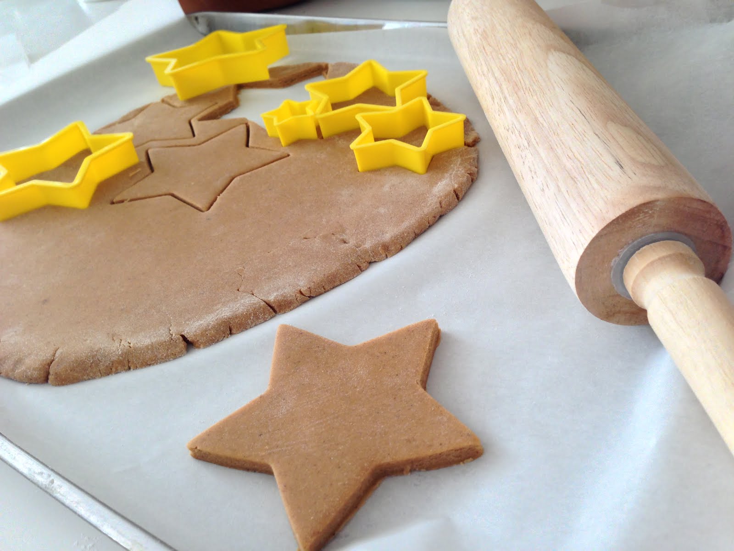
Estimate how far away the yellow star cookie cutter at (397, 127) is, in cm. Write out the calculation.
Edges: (353, 141), (464, 144)
Physical span parallel to the image plane ~ 5.5 cm
Span in pixels = sqrt((464 - 353)**2 + (144 - 141)**2) = 111 px
Focal length ~ 750 px
Distance from the camera = focal length * physical span / span in pixels = 750 * 5.5 / 111 = 37.2 cm
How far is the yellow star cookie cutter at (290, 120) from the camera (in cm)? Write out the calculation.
Edges: (264, 123), (316, 123)
Physical span parallel to the image plane ~ 2.9 cm
Span in pixels = 316 - 264 = 52 px
Distance from the camera = focal length * physical span / span in pixels = 750 * 2.9 / 52 = 41.8 cm
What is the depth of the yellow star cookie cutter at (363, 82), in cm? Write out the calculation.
Edges: (316, 117), (427, 72)
Physical span parallel to the image plane ~ 6.7 cm
Span in pixels = sqrt((427 - 316)**2 + (117 - 72)**2) = 120 px
Distance from the camera = focal length * physical span / span in pixels = 750 * 6.7 / 120 = 41.9 cm
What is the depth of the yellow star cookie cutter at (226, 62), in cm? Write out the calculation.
Edges: (155, 77), (287, 43)
Physical span parallel to the image plane ~ 8.8 cm
Span in pixels = sqrt((287 - 155)**2 + (77 - 43)**2) = 136 px
Distance from the camera = focal length * physical span / span in pixels = 750 * 8.8 / 136 = 48.5 cm
